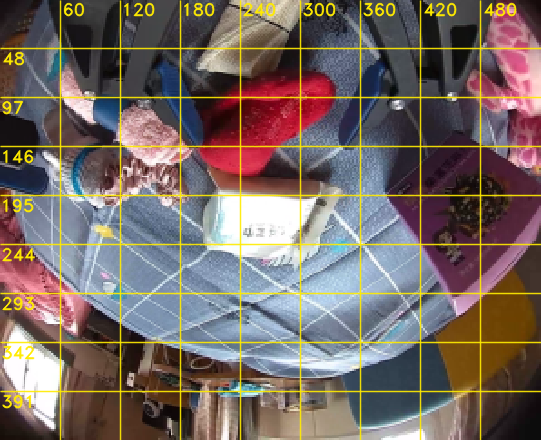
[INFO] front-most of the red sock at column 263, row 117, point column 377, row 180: the red sock at column 263, row 117
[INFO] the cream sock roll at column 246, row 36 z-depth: 8.4 cm
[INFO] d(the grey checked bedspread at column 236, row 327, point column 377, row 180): 30.0 cm
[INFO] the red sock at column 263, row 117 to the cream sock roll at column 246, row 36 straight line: 4.9 cm
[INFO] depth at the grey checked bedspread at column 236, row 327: 29.4 cm
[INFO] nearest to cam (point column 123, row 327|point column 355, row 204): point column 355, row 204
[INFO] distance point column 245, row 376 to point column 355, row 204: 75.5 cm
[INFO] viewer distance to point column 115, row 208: 17.0 cm
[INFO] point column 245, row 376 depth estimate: 55.9 cm
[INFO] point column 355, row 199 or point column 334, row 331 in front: point column 355, row 199
